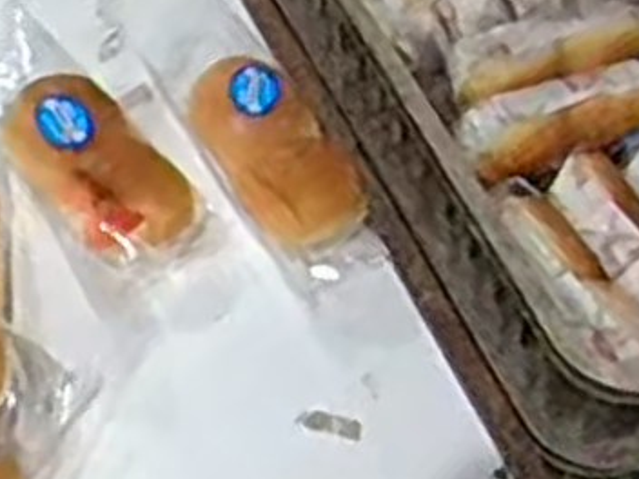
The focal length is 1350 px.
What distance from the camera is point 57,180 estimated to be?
77.5cm

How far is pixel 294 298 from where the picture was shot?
0.781m

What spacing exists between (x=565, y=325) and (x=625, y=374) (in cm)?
4.3

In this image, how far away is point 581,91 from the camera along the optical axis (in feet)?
2.685

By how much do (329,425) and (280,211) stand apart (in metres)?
0.129

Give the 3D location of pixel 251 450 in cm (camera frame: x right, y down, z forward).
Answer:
(-3.7, 11.3, 73.3)

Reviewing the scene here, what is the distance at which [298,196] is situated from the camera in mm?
792

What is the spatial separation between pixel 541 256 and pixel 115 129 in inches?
10.41

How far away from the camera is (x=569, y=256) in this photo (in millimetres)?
754

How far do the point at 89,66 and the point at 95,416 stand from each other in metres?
0.271

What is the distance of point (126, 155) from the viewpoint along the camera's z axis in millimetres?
798

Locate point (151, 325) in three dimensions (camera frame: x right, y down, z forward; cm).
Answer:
(-9.5, 4.8, 76.4)

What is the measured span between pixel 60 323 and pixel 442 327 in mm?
216

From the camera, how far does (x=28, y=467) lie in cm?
70.2

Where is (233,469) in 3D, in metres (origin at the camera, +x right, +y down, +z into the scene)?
(-0.046, 0.121, 0.726)

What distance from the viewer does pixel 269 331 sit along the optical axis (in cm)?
76.8

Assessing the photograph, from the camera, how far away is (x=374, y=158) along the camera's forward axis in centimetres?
83.9
